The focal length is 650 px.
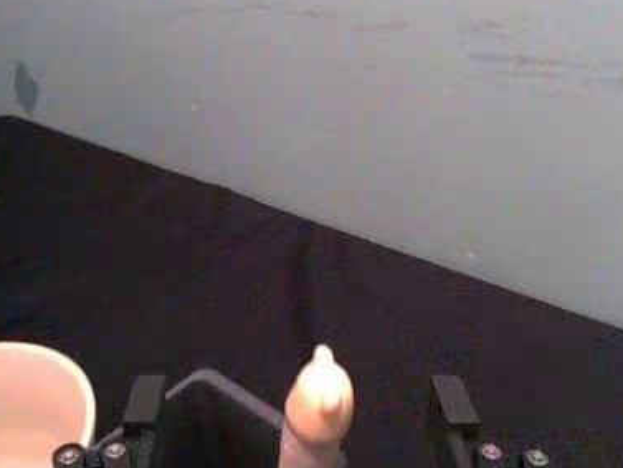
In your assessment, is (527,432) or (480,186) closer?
(527,432)

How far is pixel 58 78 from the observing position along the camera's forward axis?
74.9cm

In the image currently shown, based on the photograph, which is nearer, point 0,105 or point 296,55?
point 296,55

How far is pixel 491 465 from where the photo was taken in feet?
0.457

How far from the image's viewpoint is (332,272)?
0.487 meters

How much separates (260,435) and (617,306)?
30.3 cm

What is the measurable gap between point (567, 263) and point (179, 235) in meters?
0.301

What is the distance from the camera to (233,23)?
1.738 feet

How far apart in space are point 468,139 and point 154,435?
346 millimetres

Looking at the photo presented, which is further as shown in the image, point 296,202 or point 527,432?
point 296,202

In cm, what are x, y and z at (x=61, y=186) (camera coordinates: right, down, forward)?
(-25.8, -4.9, 65.4)

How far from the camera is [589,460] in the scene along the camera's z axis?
1.116 ft

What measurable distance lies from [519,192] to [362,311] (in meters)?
0.130

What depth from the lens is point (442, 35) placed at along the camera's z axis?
41.8cm

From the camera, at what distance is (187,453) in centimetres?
23.1

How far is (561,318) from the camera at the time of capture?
42.6 cm

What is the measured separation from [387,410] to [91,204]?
1.206ft

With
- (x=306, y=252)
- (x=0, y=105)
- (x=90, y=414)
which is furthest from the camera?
(x=0, y=105)

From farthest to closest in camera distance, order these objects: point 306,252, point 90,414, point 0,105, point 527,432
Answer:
point 0,105 → point 306,252 → point 527,432 → point 90,414

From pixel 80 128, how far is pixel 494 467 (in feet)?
2.372

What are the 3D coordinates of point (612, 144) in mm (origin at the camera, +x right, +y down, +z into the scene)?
(173, -52, 383)

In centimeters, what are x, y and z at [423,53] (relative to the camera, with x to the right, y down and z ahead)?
(7.5, -12.0, 43.3)

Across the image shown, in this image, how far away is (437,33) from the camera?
0.421m
